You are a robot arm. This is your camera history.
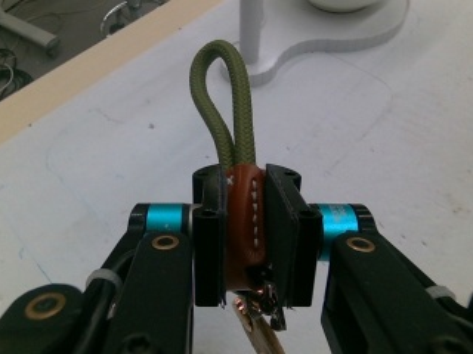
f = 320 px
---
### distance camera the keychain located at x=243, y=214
~0.097 m

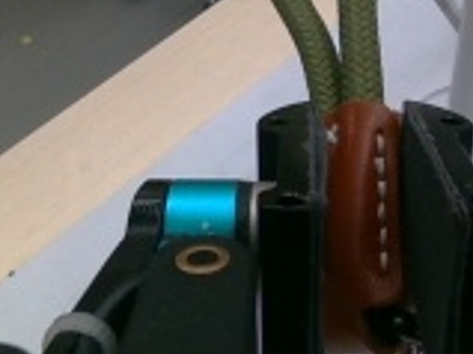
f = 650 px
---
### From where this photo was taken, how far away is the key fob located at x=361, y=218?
~0.095 m

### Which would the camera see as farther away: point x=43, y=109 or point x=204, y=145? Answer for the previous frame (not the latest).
point x=43, y=109

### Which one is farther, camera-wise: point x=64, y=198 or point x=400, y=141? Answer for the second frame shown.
point x=64, y=198

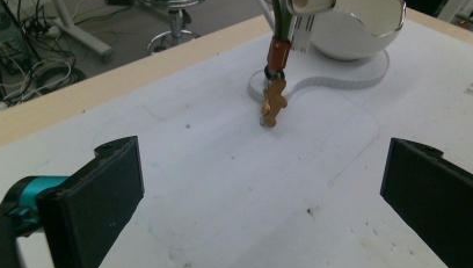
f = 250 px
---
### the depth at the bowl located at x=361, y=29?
~0.304 m

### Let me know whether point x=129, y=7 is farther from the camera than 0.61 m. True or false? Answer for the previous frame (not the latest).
true

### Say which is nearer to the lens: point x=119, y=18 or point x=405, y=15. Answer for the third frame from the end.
point x=405, y=15

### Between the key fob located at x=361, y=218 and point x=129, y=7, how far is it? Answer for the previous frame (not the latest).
~1.303 m

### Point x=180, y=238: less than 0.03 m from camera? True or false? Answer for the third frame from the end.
false

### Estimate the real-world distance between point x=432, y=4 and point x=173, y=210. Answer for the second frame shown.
~0.320 m

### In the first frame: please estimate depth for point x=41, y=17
~1.478 m

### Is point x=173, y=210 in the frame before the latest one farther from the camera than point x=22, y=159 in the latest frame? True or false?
false

